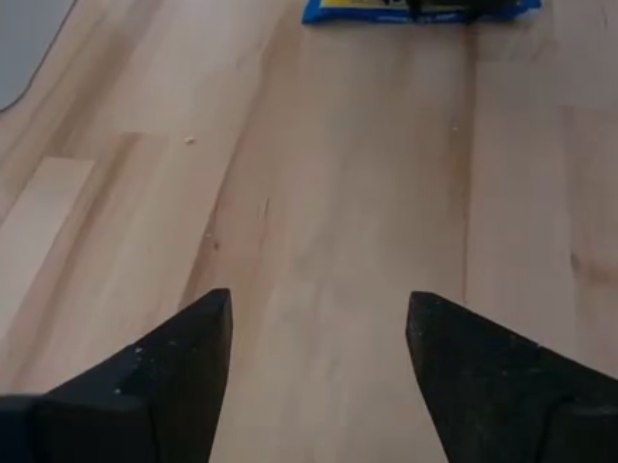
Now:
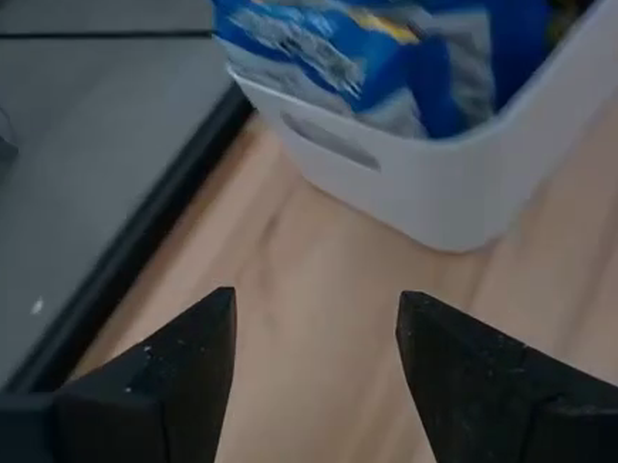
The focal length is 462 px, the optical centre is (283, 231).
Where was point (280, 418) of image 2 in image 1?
out of view
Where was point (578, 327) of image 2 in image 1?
out of view
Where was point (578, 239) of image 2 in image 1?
[5, 138]
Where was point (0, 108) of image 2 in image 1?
out of view
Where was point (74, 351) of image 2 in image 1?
out of view
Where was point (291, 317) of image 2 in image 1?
out of view
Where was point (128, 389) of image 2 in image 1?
on the gripper
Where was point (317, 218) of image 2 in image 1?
out of view
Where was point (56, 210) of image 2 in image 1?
out of view
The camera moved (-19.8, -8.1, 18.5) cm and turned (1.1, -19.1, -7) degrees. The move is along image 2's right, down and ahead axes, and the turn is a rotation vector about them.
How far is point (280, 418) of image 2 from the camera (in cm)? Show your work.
Match in image 1: out of view, so can't triangulate
Estimated depth: about 19.8 cm
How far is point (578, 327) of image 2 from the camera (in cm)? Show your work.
Match in image 1: out of view, so can't triangulate
Estimated depth: about 17.5 cm
